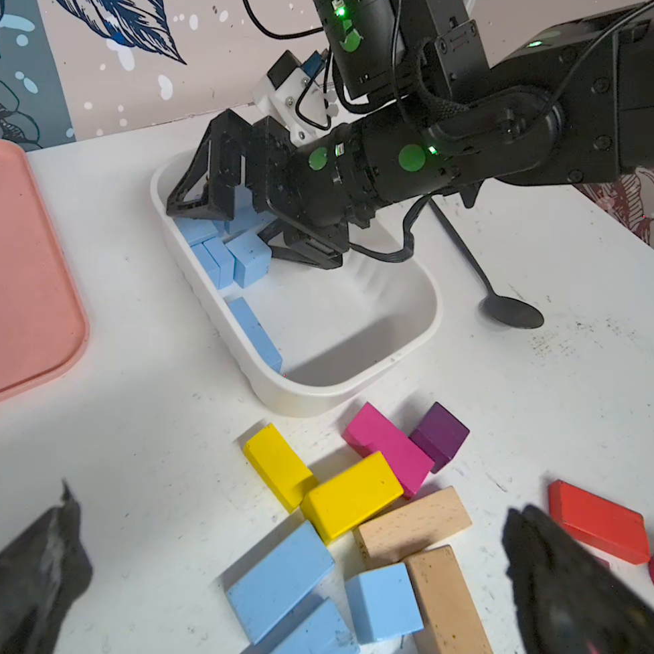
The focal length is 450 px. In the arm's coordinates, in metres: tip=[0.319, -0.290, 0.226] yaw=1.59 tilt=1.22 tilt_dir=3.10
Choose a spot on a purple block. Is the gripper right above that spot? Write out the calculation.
Purple block: at (441, 434)
Going straight down, the gripper lands at: (224, 643)
Error right in the image ~ 0.138 m
Error up in the image ~ 0.108 m
Image right, in the arm's axes = (cos(yaw), sin(yaw)) = (cos(1.59), sin(1.59)) = (-0.019, 1.000)
Image up, in the arm's axes = (-sin(yaw), cos(yaw)) = (-1.000, -0.019)
Move = error right * image right + error up * image up = 0.138 * (-0.019, 1.000) + 0.108 * (-1.000, -0.019) = (-0.111, 0.136) m
Target = tip + move = (0.319, -0.290) + (-0.111, 0.136) = (0.208, -0.154) m
Length of the move = sqrt((-0.111)**2 + 0.136**2) = 0.176 m
Lined up (within 0.02 m)? 0.176 >= 0.02, so no
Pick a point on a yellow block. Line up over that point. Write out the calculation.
Yellow block: at (347, 501)
Going straight down, the gripper lands at: (224, 643)
Error right in the image ~ 0.067 m
Error up in the image ~ 0.064 m
Image right, in the arm's axes = (cos(yaw), sin(yaw)) = (cos(1.59), sin(1.59)) = (-0.019, 1.000)
Image up, in the arm's axes = (-sin(yaw), cos(yaw)) = (-1.000, -0.019)
Move = error right * image right + error up * image up = 0.067 * (-0.019, 1.000) + 0.064 * (-1.000, -0.019) = (-0.065, 0.066) m
Target = tip + move = (0.319, -0.290) + (-0.065, 0.066) = (0.254, -0.224) m
Length of the move = sqrt((-0.065)**2 + 0.066**2) = 0.093 m
Already lined up (within 0.02 m)? 0.093 >= 0.02, so no
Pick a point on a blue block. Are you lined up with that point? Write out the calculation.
Blue block: at (276, 584)
Going straight down, the gripper lands at: (224, 643)
Error right in the image ~ 0.025 m
Error up in the image ~ 0.024 m
Image right, in the arm's axes = (cos(yaw), sin(yaw)) = (cos(1.59), sin(1.59)) = (-0.019, 1.000)
Image up, in the arm's axes = (-sin(yaw), cos(yaw)) = (-1.000, -0.019)
Move = error right * image right + error up * image up = 0.025 * (-0.019, 1.000) + 0.024 * (-1.000, -0.019) = (-0.024, 0.025) m
Target = tip + move = (0.319, -0.290) + (-0.024, 0.025) = (0.295, -0.265) m
Length of the move = sqrt((-0.024)**2 + 0.025**2) = 0.035 m
Lined up (within 0.02 m)? 0.035 >= 0.02, so no
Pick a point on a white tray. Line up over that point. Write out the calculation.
White tray: at (347, 319)
Going straight down, the gripper lands at: (224, 643)
Error right in the image ~ 0.086 m
Error up in the image ~ 0.212 m
Image right, in the arm's axes = (cos(yaw), sin(yaw)) = (cos(1.59), sin(1.59)) = (-0.019, 1.000)
Image up, in the arm's axes = (-sin(yaw), cos(yaw)) = (-1.000, -0.019)
Move = error right * image right + error up * image up = 0.086 * (-0.019, 1.000) + 0.212 * (-1.000, -0.019) = (-0.214, 0.082) m
Target = tip + move = (0.319, -0.290) + (-0.214, 0.082) = (0.105, -0.208) m
Length of the move = sqrt((-0.214)**2 + 0.082**2) = 0.229 m
Already lined up (within 0.02 m)? 0.229 >= 0.02, so no
